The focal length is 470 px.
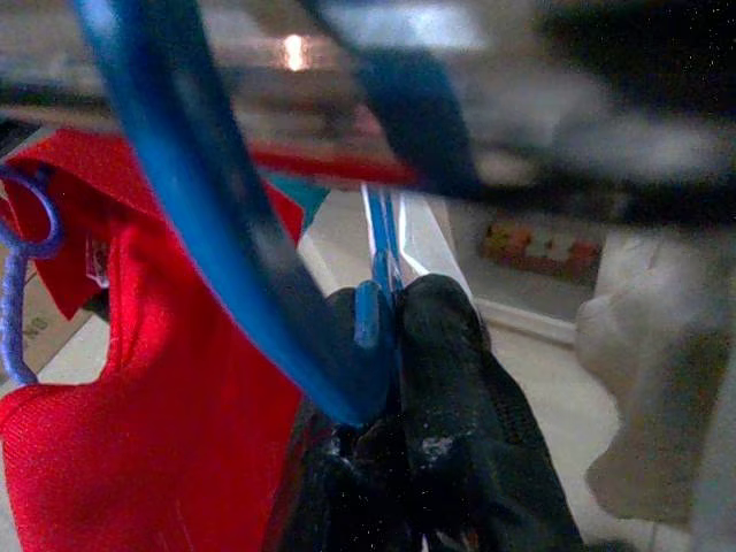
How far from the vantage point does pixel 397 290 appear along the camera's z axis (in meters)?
0.090

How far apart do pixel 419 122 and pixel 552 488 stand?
49 mm

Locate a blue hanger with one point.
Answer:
(220,220)

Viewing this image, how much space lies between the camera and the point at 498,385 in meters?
0.064

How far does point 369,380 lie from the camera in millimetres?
62

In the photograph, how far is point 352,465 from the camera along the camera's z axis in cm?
5.7

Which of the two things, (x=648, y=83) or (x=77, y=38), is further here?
(x=77, y=38)

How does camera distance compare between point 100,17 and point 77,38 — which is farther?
point 77,38

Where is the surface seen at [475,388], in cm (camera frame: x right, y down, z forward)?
(1.4, 1.6, 6.3)

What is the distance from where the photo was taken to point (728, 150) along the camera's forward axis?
0.232 ft

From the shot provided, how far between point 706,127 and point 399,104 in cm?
4.5

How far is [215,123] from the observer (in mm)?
52

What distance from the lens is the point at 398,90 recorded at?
0.060m

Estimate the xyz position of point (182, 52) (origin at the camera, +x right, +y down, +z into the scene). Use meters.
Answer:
(-0.020, -0.023, 0.050)

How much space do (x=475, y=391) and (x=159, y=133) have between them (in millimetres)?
49

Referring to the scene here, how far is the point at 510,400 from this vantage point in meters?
0.062
